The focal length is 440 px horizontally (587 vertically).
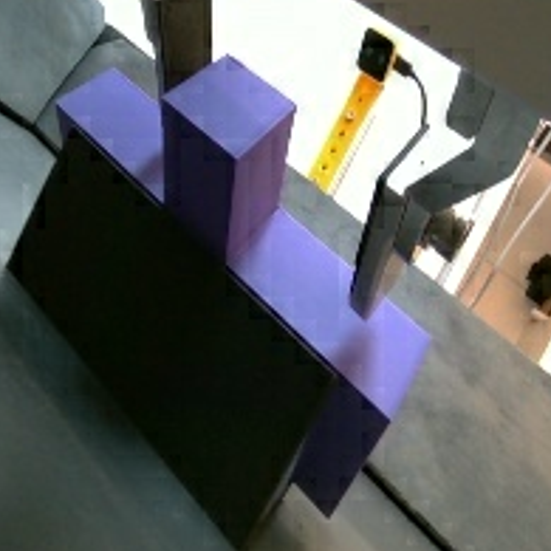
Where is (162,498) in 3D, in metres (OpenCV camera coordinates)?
(-0.032, 0.047, 0.121)

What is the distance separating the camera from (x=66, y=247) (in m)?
0.157

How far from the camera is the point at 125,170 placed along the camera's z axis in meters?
0.159

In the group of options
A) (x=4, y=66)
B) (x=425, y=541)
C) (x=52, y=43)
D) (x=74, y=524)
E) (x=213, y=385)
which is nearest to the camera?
(x=74, y=524)

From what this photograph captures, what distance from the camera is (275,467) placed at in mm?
131

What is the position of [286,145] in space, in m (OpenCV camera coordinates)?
(0.004, -0.032, 0.146)

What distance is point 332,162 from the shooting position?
1.838 ft

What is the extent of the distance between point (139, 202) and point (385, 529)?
0.673 ft

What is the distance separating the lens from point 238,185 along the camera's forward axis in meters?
0.129

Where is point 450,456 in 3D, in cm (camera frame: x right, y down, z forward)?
(13.8, 10.8, 36.1)

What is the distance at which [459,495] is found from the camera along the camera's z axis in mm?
344

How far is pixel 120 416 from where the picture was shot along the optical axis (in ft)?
0.458

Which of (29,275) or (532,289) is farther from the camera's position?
(532,289)

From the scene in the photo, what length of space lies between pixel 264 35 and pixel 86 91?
758 mm

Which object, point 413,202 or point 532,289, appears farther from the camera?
point 532,289

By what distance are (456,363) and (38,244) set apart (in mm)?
366

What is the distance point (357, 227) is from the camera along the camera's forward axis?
1.600ft

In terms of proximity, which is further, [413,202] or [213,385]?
[213,385]

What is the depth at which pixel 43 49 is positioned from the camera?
47.9 cm

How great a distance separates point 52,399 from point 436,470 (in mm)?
310

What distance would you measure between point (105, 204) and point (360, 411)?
102 mm

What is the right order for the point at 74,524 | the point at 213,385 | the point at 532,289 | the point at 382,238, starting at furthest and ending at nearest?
the point at 532,289
the point at 213,385
the point at 382,238
the point at 74,524

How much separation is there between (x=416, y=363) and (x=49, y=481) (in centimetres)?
10.6
